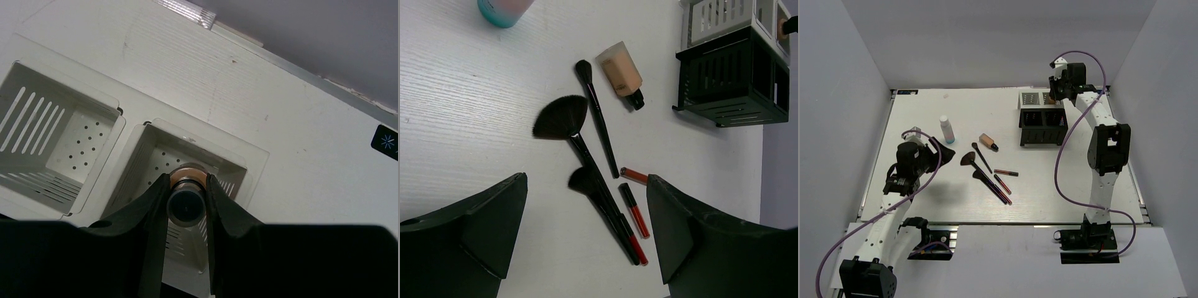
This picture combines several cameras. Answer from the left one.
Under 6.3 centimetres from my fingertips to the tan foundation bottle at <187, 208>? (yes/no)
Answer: Yes
